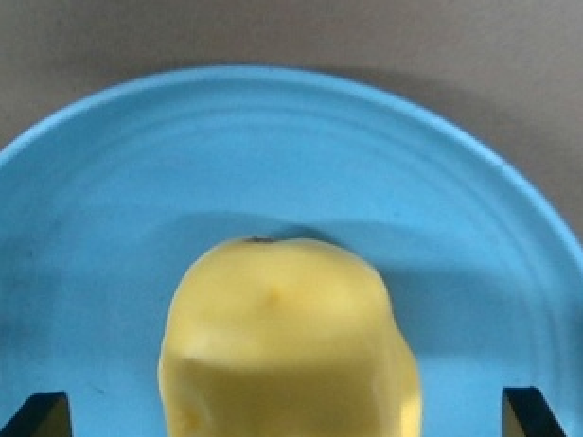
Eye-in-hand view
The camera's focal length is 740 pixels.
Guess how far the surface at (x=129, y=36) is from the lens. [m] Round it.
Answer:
0.20
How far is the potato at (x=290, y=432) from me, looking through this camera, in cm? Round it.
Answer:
17
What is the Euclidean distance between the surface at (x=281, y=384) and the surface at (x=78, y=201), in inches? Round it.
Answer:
3
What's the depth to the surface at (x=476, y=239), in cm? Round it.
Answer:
20
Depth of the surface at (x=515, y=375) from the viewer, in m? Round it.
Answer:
0.21
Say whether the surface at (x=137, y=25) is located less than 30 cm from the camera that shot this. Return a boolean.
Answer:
true
